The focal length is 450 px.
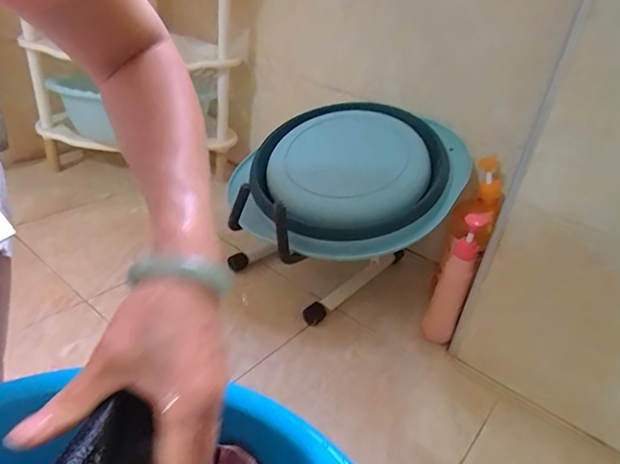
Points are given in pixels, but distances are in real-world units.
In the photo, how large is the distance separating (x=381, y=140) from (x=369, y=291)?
290 mm

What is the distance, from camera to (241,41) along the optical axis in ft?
3.568

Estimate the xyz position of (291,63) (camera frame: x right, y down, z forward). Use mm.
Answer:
(-41, -382, 1028)

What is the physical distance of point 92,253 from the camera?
34.24 inches

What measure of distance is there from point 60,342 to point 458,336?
0.618 m

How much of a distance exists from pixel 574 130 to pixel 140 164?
59.0 cm

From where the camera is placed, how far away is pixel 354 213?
27.97 inches

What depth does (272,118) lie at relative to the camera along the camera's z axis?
1112mm

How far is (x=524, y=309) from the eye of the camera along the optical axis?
27.31 inches

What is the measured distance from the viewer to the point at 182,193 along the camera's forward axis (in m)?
0.312

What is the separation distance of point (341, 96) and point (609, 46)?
645 millimetres

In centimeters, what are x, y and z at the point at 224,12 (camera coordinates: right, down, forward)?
(-18.2, -46.7, 96.8)

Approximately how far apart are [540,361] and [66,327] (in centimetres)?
73.7

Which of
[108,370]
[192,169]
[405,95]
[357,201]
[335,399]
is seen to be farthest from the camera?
[405,95]

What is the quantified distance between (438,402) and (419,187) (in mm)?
325

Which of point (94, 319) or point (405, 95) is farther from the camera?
point (405, 95)

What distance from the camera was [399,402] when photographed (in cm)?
63.9

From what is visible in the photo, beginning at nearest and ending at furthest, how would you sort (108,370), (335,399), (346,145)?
(108,370) → (335,399) → (346,145)

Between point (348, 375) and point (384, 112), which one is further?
point (384, 112)

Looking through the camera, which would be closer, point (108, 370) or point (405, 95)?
point (108, 370)

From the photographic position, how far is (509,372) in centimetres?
72.5

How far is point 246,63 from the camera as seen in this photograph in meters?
1.096

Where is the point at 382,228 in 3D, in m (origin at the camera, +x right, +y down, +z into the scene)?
(0.110, -0.005, 0.690)
